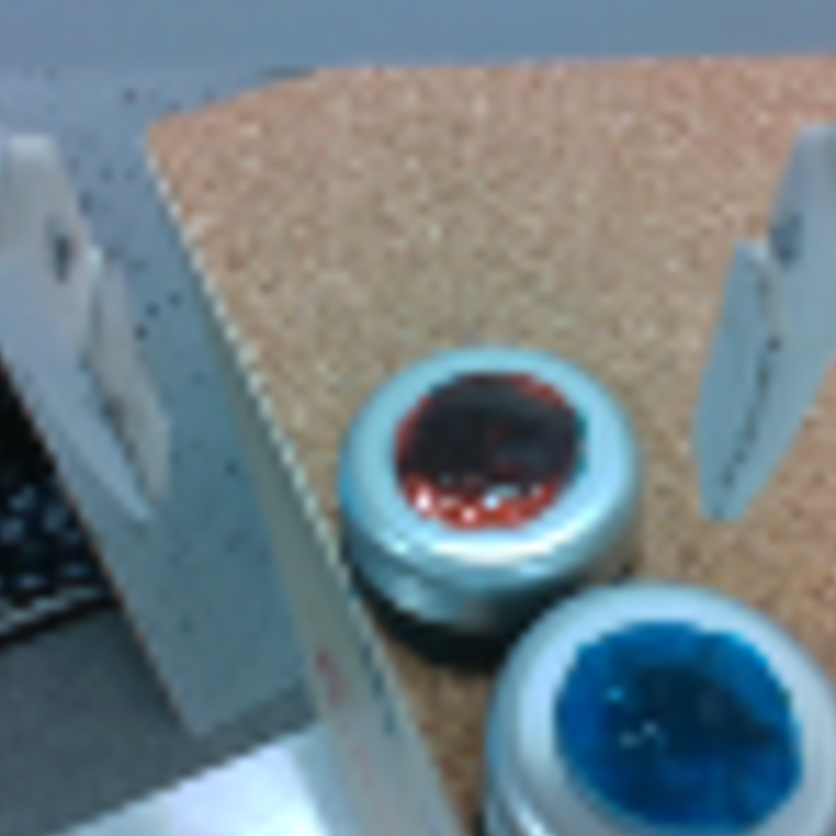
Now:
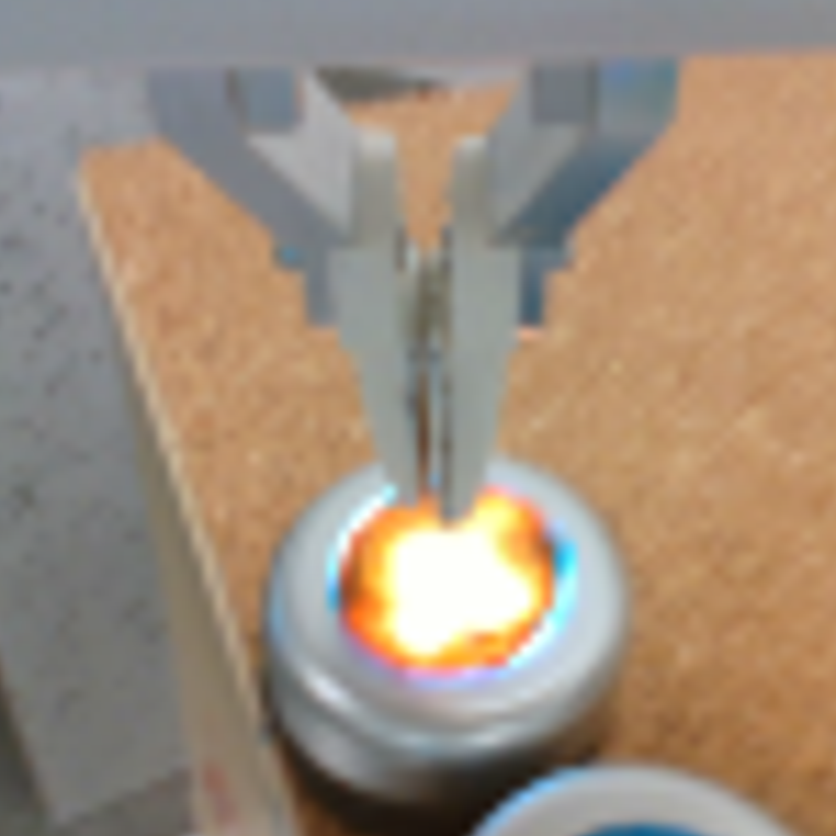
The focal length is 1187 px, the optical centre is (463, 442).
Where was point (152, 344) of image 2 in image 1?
[224, 283]
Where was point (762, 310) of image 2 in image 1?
[760, 191]
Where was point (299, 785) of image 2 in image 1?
[387, 627]
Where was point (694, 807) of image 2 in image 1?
[698, 604]
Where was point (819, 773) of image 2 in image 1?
[819, 581]
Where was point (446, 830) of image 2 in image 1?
[507, 649]
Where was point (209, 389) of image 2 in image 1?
[277, 316]
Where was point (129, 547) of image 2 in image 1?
[223, 483]
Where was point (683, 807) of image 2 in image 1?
[689, 605]
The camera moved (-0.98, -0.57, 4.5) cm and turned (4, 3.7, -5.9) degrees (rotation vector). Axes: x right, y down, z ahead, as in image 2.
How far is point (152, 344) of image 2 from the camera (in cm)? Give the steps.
In image 1: (224, 283)
Lens distortion: small
Without the rotation = (224, 283) rotated by (-4, -3.7, 5.9) degrees = (159, 337)
Disparity in x = 159 - 152 = 7 px, too small to triangulate
Estimated depth ≈ 31.0 cm
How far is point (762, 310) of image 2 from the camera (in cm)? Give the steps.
In image 1: (760, 191)
Lens distortion: small
Without the rotation = (760, 191) rotated by (-4, -3.7, 5.9) degrees = (696, 306)
Disparity in x = 696 - 762 = -66 px
Pixels from centre = 696 - 463 = 233 px
Depth = (focal length × move right - pixels from centre × move ahead) / disparity = (1187 × (-0.98) - 233 × 4.5) / (-66) = (-1163.26 - 1048.5) / (-66) = -2211.76 / (-66) = 33.5 cm
